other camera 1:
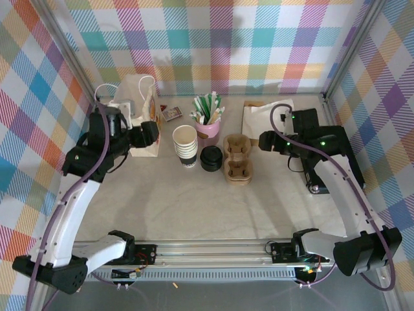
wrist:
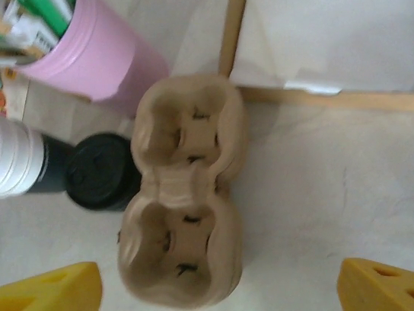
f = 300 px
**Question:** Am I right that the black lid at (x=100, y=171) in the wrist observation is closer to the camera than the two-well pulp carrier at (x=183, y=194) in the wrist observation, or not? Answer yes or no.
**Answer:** No.

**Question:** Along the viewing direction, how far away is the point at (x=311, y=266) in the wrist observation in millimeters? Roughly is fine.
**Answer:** 293 mm.

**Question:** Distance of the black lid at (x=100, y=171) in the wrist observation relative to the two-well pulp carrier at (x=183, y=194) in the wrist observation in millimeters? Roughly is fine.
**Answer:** 104 mm.

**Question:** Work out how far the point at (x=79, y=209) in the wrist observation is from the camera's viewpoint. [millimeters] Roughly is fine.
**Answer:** 417 mm.

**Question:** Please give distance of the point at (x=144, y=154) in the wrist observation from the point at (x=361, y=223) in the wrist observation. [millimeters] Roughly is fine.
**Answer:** 222 mm.

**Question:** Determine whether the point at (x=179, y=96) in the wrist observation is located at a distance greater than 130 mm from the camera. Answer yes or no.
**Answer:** Yes.

